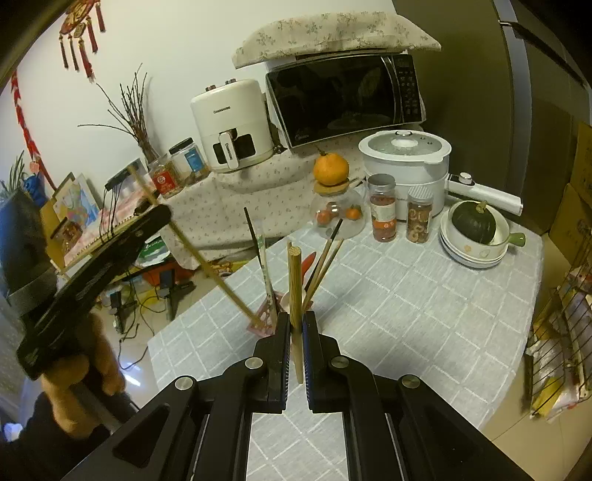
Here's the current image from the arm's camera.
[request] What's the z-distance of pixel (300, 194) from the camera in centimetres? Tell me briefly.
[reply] Roughly 75.2 centimeters.
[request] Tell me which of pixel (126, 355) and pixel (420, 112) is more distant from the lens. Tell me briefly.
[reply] Pixel (126, 355), I'd say.
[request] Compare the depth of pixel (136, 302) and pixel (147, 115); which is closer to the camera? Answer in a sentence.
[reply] The nearer one is pixel (147, 115).
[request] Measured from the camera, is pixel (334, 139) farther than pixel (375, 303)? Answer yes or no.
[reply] yes
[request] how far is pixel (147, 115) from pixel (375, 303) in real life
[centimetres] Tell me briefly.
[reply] About 109.9 centimeters, straight-line.
